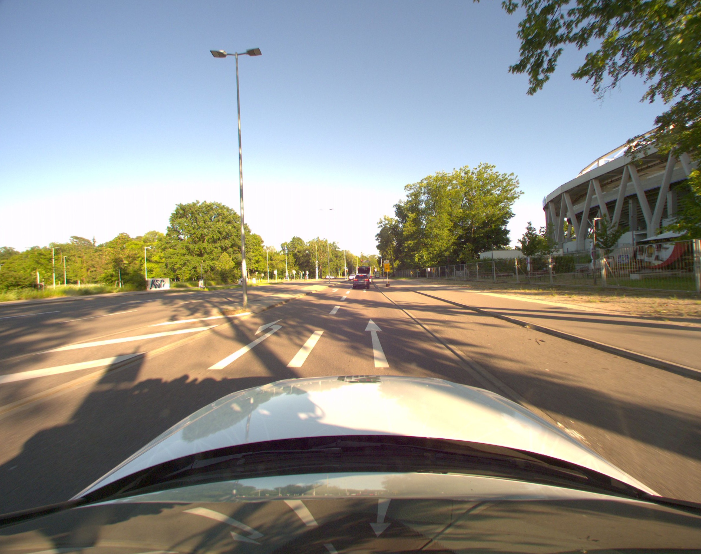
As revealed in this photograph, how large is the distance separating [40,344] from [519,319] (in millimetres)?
12144

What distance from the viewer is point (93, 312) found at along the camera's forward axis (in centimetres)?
1201

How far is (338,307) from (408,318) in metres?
4.25

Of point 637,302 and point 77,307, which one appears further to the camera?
point 77,307

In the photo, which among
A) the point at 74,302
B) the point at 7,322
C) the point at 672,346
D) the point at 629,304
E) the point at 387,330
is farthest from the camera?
the point at 74,302

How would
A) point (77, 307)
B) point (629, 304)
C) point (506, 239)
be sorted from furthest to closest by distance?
point (506, 239), point (77, 307), point (629, 304)

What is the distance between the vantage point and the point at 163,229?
191 ft

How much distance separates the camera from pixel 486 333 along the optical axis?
6375 millimetres

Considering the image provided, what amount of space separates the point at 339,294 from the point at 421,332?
1494 cm

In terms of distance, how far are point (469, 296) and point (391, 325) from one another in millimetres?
7898

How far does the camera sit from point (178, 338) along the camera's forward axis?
654cm

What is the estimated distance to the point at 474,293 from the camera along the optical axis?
15.4 meters

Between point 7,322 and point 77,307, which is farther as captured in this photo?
point 77,307

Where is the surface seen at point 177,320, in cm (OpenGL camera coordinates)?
(-623, -158, -920)

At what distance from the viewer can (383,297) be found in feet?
61.5

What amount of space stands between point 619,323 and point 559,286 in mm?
11539

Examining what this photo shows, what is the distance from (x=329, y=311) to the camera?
1129 cm

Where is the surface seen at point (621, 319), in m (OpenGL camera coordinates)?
(6.60, -1.07, -6.50)

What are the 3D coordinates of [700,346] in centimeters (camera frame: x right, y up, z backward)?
(556, -113, -423)

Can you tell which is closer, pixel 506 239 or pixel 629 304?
pixel 629 304

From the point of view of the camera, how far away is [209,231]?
57326mm

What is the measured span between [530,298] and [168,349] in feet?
43.2

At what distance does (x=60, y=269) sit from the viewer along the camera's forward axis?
2320 cm
